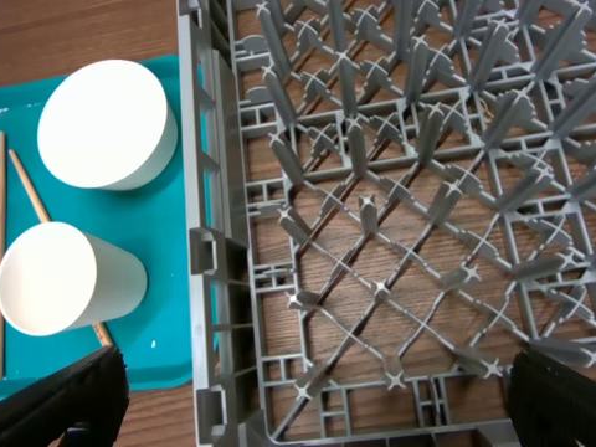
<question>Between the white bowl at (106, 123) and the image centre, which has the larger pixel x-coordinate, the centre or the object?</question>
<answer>The centre</answer>
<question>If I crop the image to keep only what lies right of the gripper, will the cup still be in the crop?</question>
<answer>No</answer>
